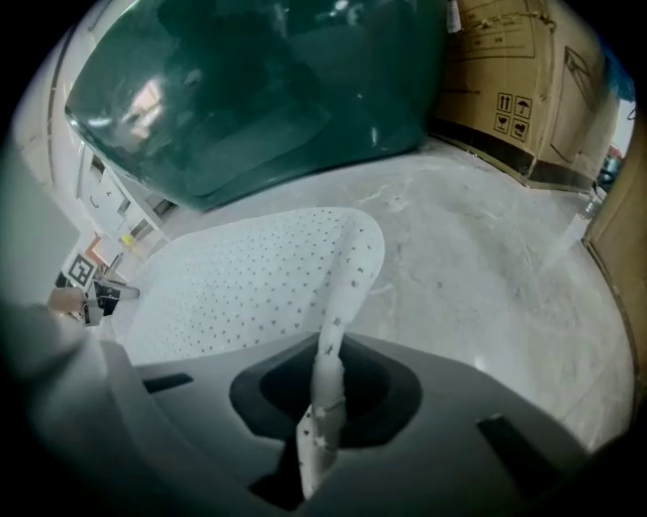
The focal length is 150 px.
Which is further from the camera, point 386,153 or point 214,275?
point 386,153

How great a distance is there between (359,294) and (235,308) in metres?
0.137

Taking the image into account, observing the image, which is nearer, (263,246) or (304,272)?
(304,272)

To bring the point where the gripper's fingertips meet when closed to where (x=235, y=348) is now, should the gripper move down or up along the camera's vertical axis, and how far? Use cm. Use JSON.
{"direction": "down", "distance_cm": 4.0}

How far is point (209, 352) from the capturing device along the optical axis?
0.125 m

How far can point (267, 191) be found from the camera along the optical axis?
348mm

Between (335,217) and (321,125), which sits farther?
(321,125)

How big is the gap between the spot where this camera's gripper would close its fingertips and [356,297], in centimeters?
4.1

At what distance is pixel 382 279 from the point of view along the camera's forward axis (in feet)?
0.441

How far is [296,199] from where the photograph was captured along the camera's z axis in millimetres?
279

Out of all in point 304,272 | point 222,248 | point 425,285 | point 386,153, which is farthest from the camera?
point 386,153

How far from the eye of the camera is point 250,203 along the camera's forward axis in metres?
0.332

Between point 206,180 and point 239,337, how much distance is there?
398 mm

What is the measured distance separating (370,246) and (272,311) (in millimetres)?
116

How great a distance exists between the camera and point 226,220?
0.311 meters

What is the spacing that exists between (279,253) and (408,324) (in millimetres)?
162

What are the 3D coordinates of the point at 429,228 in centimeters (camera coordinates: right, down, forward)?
(12.2, -3.6, 16.4)

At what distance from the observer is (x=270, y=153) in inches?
11.02

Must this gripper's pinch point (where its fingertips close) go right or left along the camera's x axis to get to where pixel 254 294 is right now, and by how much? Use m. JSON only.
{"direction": "left", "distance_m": 0.076}

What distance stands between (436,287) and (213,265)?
0.976 feet

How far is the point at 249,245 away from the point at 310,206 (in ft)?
0.391

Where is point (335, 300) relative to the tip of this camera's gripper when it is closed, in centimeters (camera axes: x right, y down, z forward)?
(1.3, -1.9, 1.6)

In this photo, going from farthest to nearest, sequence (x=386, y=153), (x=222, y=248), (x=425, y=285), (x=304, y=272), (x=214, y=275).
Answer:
1. (x=386, y=153)
2. (x=222, y=248)
3. (x=214, y=275)
4. (x=304, y=272)
5. (x=425, y=285)

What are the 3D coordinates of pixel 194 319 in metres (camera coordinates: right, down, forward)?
(-0.175, 0.080, 0.154)

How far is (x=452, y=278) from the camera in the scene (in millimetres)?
122

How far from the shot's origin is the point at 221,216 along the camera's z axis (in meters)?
0.338

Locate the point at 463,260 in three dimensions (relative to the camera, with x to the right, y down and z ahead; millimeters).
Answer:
(141, 1, 129)
